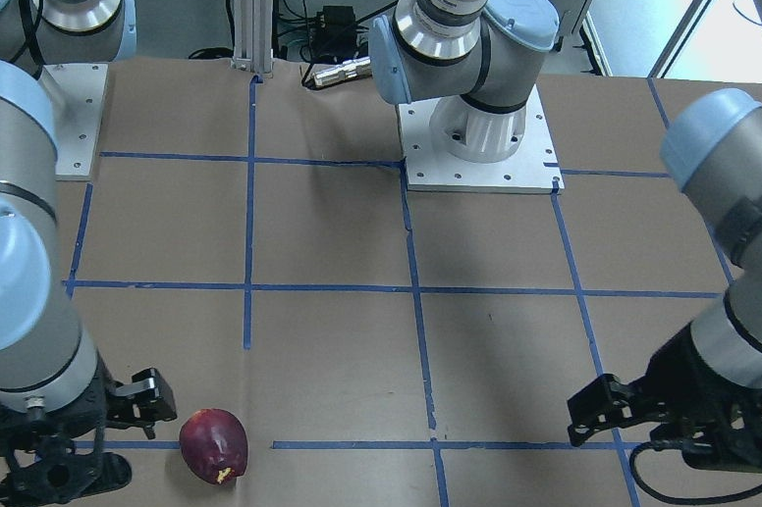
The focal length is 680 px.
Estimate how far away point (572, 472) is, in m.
0.856
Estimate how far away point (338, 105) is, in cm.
115.1
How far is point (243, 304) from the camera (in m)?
0.956
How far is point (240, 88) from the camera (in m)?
1.163
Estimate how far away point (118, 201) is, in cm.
103.7
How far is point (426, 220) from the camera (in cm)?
104.3
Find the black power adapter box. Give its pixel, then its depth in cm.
(335, 30), 224.2 cm
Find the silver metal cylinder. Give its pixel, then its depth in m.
(346, 70), 1.173 m
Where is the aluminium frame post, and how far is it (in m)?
(252, 40), 1.145 m
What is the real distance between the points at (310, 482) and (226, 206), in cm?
44.8
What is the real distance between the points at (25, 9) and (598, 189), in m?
0.884
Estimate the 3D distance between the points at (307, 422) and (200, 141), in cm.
51.5
